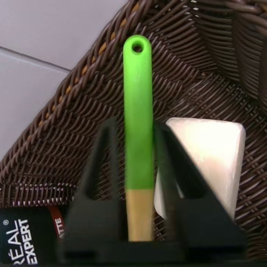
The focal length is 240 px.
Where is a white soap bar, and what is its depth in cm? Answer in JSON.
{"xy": [212, 159], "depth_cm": 17.1}
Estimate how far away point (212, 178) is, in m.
0.170
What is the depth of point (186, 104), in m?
0.221
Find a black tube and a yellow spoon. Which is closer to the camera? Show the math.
Black tube: pixel (24, 237), depth ≈ 17.2 cm
Yellow spoon: pixel (138, 111), depth ≈ 12.2 cm
Depths: 12.2 < 17.2
Answer: yellow spoon
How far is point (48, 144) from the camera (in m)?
0.218
